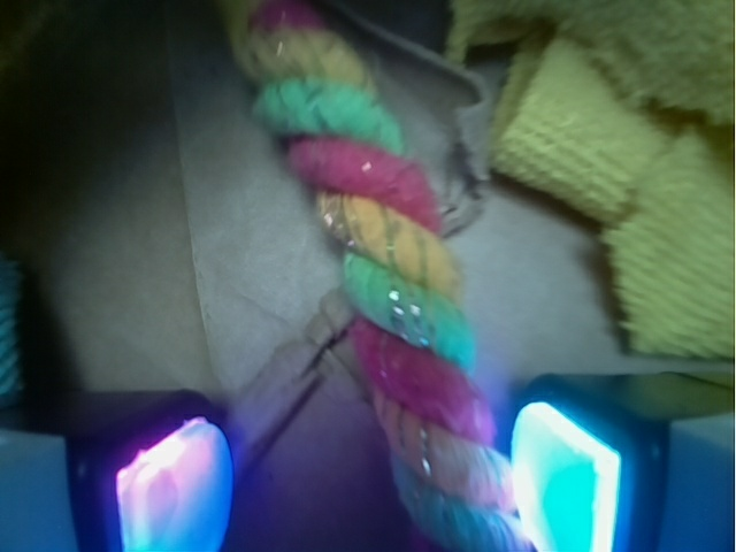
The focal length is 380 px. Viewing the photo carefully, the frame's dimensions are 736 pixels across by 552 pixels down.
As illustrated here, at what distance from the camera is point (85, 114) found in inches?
3.01

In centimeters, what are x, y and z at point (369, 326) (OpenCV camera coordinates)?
(0.4, 0.8, 6.7)

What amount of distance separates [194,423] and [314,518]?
2.9 centimetres

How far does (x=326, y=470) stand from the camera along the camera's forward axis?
0.229 feet

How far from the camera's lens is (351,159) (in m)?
0.065

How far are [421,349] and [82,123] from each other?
0.274 feet

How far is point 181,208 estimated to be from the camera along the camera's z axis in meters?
0.074

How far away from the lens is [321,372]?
7.0 cm

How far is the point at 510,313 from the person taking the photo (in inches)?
2.72

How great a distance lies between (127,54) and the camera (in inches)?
3.00

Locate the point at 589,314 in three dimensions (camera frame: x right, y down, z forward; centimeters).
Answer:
(4.4, 0.6, 6.8)

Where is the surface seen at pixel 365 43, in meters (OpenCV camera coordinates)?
(0.003, -0.045, 0.070)

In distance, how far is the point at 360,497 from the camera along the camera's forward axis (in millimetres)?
69

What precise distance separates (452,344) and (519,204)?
2.9 cm

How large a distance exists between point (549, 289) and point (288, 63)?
63mm

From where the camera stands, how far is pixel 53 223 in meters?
0.076

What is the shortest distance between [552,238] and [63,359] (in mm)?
99

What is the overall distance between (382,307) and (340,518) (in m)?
0.041
